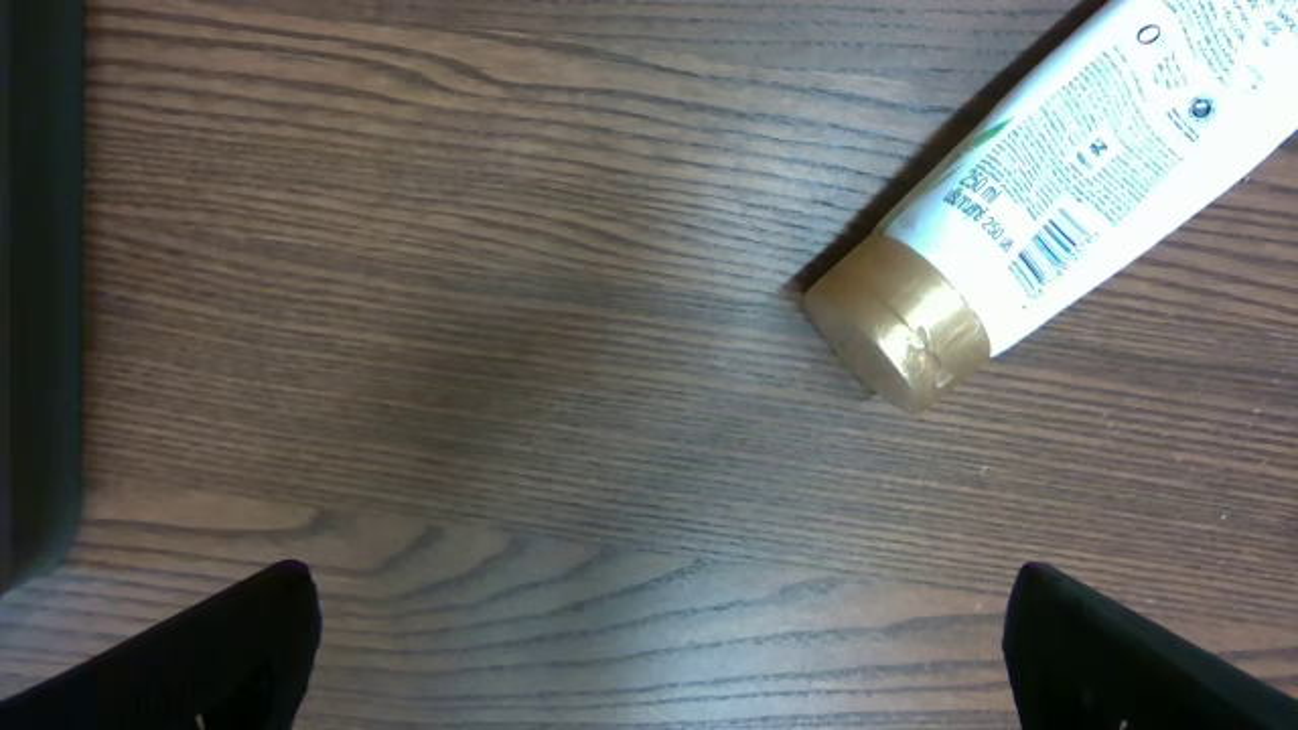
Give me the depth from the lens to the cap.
168 millimeters
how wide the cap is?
46 millimeters
